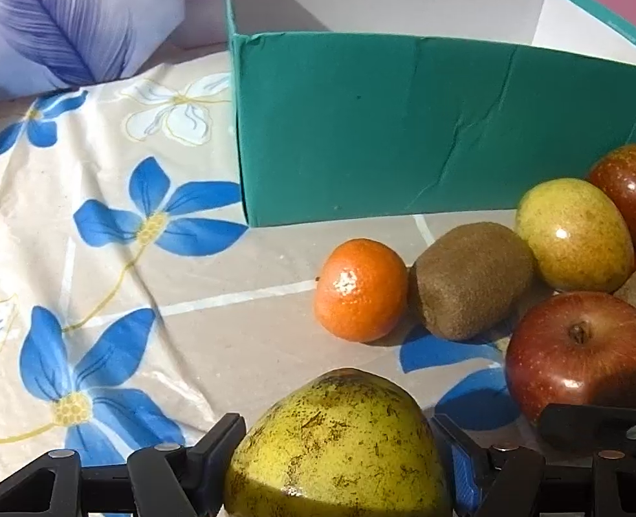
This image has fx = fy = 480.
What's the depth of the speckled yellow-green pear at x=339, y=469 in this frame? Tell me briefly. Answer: Close to 92 mm.
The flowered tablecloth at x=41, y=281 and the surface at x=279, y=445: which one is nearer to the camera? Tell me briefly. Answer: The surface at x=279, y=445 is closer to the camera.
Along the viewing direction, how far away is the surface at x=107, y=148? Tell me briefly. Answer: The surface at x=107, y=148 sits about 313 mm away.
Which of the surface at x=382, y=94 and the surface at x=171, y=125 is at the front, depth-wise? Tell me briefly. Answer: Pretty sure it's the surface at x=382, y=94.
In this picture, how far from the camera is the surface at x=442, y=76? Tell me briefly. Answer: Roughly 205 mm.
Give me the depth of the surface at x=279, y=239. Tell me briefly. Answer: The surface at x=279, y=239 sits about 256 mm away.
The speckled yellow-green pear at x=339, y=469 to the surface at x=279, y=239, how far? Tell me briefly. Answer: That's roughly 174 mm.
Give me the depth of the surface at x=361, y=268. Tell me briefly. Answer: 190 mm or so.
